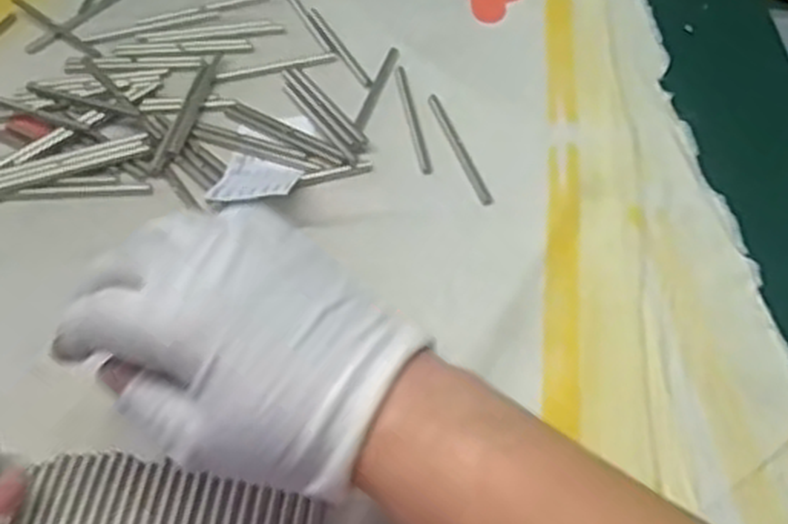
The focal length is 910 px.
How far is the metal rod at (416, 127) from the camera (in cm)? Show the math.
Edge pixels: (397, 67), (427, 175)
Real size ≈ 6.9 cm
Size in the image = √((427 − 397)² + (175 − 67)²) = 112 px
Distance from the camera = focal length × real size / size in the image = 910 × 6.9 / 112 = 56.1 cm
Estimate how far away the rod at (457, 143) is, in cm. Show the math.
Edge pixels: (430, 94), (489, 205)
Real size ≈ 7.4 cm
Size in the image = √((489 − 430)² + (205 − 94)²) = 126 px
Distance from the camera = focal length × real size / size in the image = 910 × 7.4 / 126 = 53.4 cm
